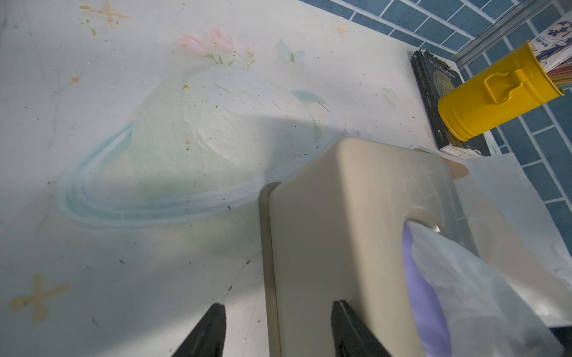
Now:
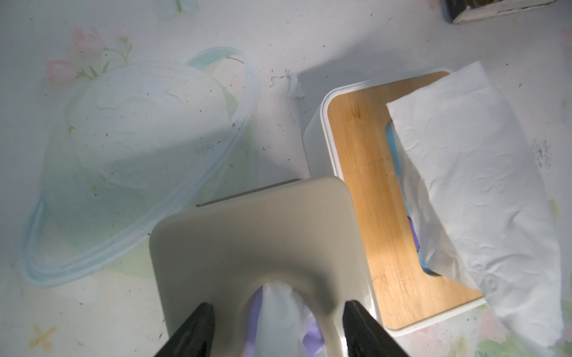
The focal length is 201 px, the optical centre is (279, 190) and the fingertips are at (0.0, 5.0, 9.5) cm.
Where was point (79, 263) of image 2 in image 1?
[140, 211]
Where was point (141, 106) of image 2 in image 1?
[251, 100]
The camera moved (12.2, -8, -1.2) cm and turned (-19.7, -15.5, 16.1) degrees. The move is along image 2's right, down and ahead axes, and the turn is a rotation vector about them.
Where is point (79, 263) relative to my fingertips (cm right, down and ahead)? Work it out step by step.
In image 1: (140, 211)
Lens distortion: small
With the camera's turn undone = (140, 211) rotated by (19.7, 15.5, -16.1) degrees = (210, 170)
Disparity in x = 210 - 79 = 131 px
Pixels from centre = 210 - 279 = -69 px
Depth = (focal length * move right - pixels from centre * move ahead) / disparity = (201 * 12.2 - (-69) * (-1.2)) / 131 = (2452.2 - 82.8) / 131 = 2369.4 / 131 = 18.1 cm
Right of the camera ~ -18.1 cm
Down from the camera ~ 6.1 cm
From the fingertips = (right, down, depth) - fingertips = (-18.1, 6.1, 18.1) - (0.0, 5.0, 9.5) = (-18.1, 1.1, 8.6) cm
Between the fingers? no
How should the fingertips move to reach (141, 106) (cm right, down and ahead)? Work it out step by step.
In image 1: (251, 100)
Lens distortion: small
With the camera's turn undone = (251, 100) rotated by (19.7, 15.5, -16.1) degrees = (265, 8)
Disparity in x = 265 - 141 = 124 px
Pixels from centre = 265 - 279 = -14 px
Depth = (focal length * move right - pixels from centre * move ahead) / disparity = (201 * 12.2 - (-14) * (-1.2)) / 124 = (2452.2 - 16.8) / 124 = 2435.4 / 124 = 19.6 cm
Right of the camera ~ -13.5 cm
Down from the camera ~ -7.8 cm
From the fingertips = (right, down, depth) - fingertips = (-13.5, -7.8, 19.6) - (0.0, 5.0, 9.5) = (-13.5, -12.8, 10.1) cm
Between the fingers? no
